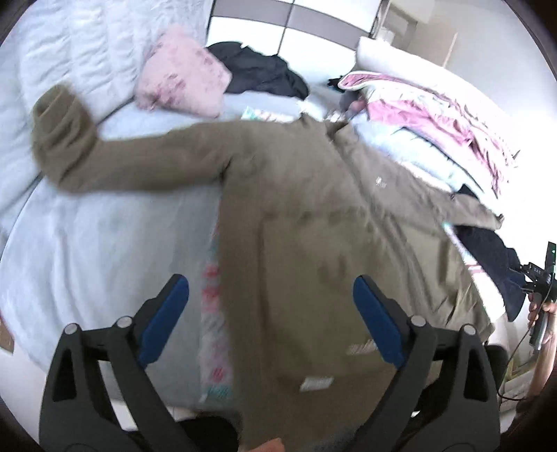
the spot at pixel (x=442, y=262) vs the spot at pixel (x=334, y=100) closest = The spot at pixel (x=442, y=262).
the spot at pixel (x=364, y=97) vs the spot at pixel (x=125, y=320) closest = The spot at pixel (x=125, y=320).
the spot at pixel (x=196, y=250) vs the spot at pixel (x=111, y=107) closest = The spot at pixel (x=196, y=250).
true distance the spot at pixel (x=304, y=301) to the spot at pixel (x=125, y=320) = 207 millimetres.
